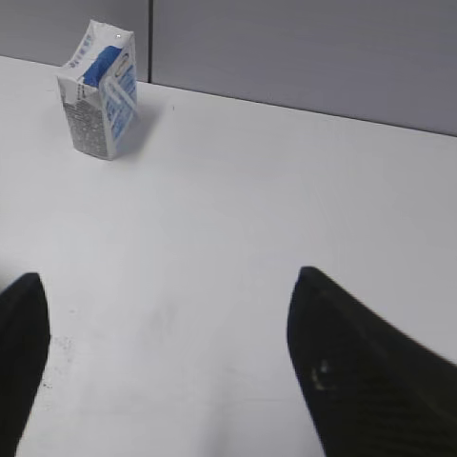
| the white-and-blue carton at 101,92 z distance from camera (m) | 0.352 |
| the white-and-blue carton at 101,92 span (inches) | 4.5 |
